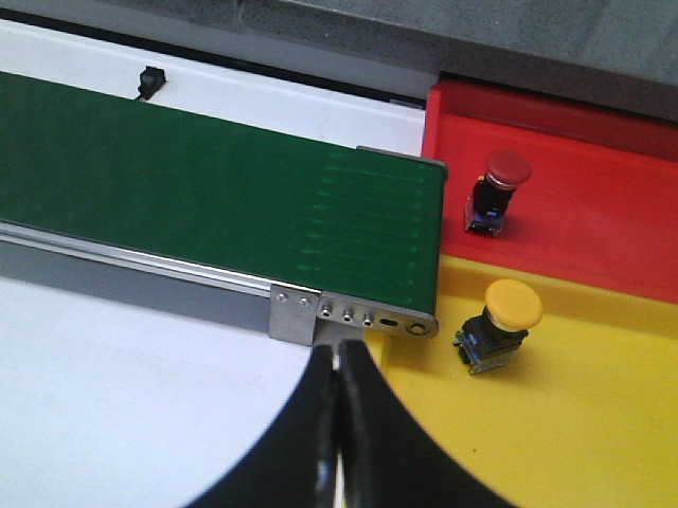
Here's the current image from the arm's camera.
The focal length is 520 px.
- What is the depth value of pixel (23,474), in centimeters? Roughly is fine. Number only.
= 32
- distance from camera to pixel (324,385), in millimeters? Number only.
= 95
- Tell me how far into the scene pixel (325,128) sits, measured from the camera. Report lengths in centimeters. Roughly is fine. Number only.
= 56
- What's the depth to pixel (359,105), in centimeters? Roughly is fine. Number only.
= 59
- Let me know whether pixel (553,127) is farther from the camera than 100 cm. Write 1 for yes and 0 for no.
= 0
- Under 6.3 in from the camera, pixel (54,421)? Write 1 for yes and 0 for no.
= 0
